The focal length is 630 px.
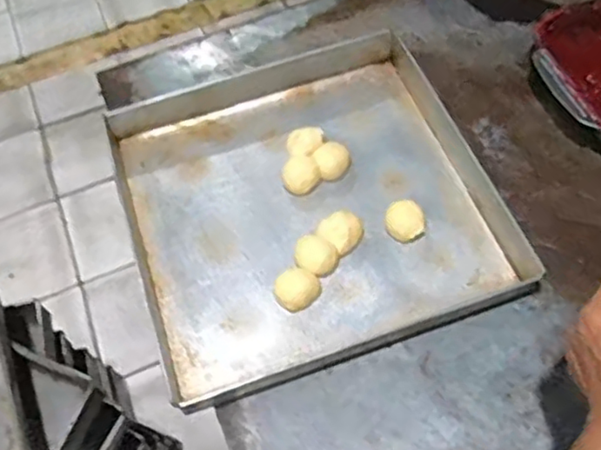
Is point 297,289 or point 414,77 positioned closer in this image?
point 297,289

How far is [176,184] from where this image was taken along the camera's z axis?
0.904 metres

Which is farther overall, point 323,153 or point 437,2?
point 437,2

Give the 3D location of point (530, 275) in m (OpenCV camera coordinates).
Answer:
(0.283, 0.062, 0.762)

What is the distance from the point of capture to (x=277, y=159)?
35.68 inches

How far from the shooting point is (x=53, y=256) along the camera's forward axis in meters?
1.677

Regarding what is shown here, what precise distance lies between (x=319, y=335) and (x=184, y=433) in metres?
0.755

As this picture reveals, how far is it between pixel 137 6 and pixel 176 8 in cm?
18.8

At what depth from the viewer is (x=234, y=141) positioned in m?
0.939

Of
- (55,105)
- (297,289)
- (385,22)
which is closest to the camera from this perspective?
(297,289)

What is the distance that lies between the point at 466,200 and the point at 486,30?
0.341 metres

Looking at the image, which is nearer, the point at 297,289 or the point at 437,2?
the point at 297,289

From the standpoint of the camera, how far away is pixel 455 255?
0.818 m

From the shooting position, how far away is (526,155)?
891mm

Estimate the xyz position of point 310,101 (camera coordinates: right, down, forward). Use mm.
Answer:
(16, -188, 948)

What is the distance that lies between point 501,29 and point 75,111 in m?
1.418

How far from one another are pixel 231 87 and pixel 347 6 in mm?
270

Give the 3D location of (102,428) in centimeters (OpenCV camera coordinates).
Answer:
(-29.7, 30.5, 94.1)

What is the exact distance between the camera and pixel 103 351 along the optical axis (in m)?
1.570

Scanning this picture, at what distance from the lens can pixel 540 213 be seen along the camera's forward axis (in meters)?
0.840

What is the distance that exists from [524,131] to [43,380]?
785 millimetres

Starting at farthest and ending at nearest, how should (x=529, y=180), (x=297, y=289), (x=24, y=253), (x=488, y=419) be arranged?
(x=24, y=253)
(x=529, y=180)
(x=297, y=289)
(x=488, y=419)

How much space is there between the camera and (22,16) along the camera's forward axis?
2212 millimetres
